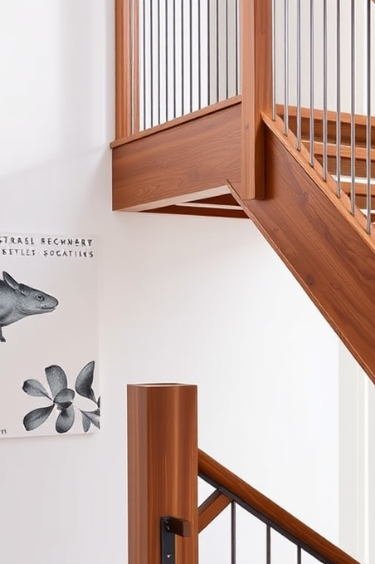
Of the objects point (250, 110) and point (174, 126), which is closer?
point (250, 110)

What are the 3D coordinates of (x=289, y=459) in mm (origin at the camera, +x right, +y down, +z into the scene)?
(477, 835, 4858)

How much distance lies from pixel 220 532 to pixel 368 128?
2.37 meters

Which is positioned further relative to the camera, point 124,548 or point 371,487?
point 371,487

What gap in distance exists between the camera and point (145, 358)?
4.54 m

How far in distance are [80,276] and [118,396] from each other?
534 millimetres

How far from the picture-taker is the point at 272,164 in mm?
3216

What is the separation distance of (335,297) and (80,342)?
1.81 m

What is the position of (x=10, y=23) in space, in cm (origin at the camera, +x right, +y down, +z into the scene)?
(-70, -102, 431)

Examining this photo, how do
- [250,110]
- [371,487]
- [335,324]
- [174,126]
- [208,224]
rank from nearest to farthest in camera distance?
[335,324]
[250,110]
[174,126]
[208,224]
[371,487]

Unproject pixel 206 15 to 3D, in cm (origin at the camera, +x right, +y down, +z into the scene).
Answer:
(9, -116, 470)

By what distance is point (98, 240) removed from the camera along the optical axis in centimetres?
444

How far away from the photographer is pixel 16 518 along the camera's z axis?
4215 millimetres

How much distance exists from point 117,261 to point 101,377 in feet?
1.64

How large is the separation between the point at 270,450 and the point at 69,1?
2138 mm

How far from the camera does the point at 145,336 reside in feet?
14.9

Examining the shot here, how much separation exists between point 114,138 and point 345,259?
77.4 inches

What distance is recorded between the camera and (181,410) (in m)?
2.35

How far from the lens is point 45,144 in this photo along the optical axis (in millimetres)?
4359

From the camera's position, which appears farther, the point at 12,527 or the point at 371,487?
the point at 371,487

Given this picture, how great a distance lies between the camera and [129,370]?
4.51 meters

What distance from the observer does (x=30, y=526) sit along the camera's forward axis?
4.24m

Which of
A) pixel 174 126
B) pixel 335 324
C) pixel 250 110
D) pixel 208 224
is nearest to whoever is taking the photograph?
pixel 335 324
